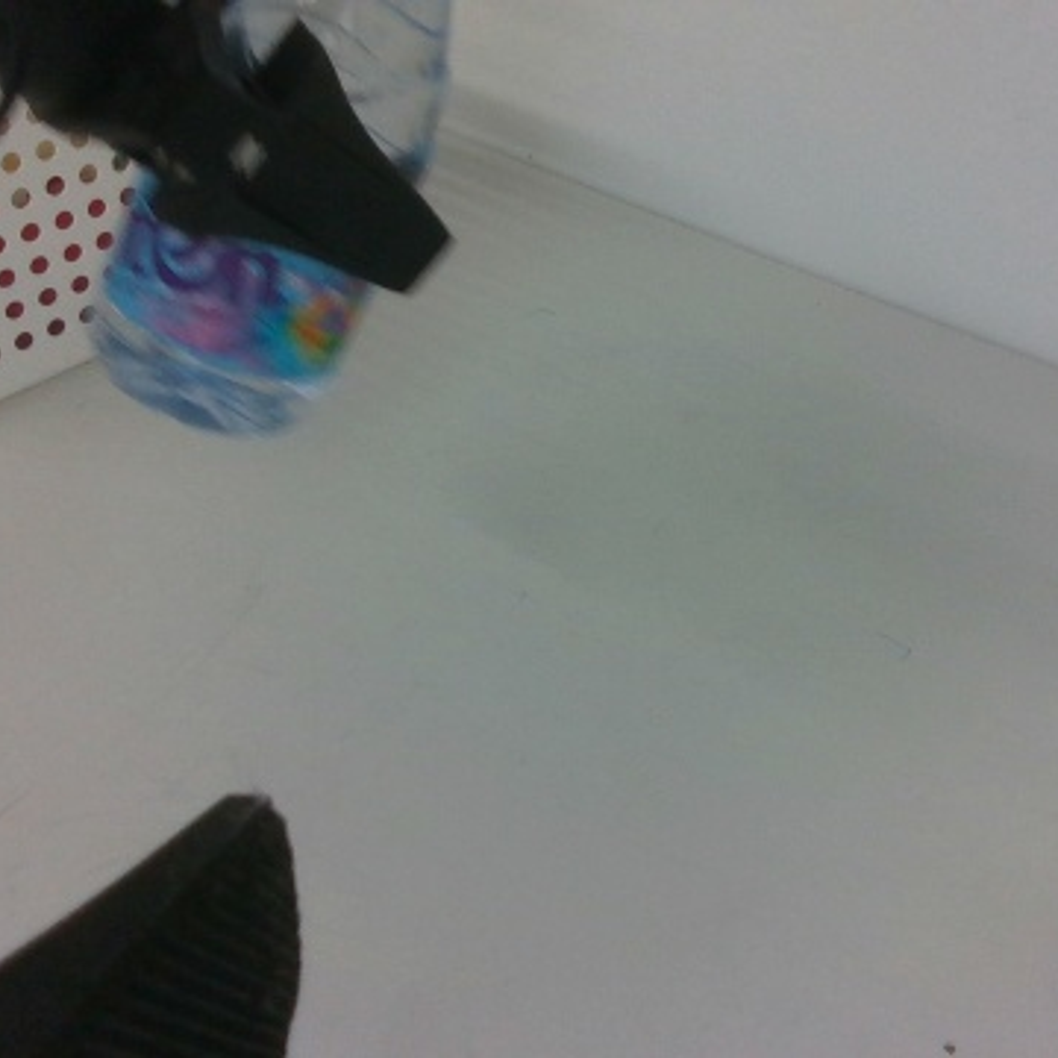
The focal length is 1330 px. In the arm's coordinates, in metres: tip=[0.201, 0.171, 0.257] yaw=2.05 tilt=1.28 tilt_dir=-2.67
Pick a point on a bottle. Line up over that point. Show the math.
Bottle: pixel (224, 324)
Spot straight below the gripper: below the image
Error right in the image: about -0.110 m
Error up in the image: about 0.230 m
Image right, in the arm's axes = (cos(yaw), sin(yaw)) = (cos(2.05), sin(2.05)) = (-0.461, 0.887)
Image up, in the arm's axes = (-sin(yaw), cos(yaw)) = (-0.887, -0.461)
Move = error right * image right + error up * image up = -0.110 * (-0.461, 0.887) + 0.230 * (-0.887, -0.461) = (-0.153, -0.204) m
Goal = tip + move = (0.201, 0.171) + (-0.153, -0.204) = (0.048, -0.033) m
Distance to move = sqrt((-0.153)^2 + (-0.204)^2) = 0.255 m
Lined up before the move (within 0.02 m)? 0.255 >= 0.02, so no
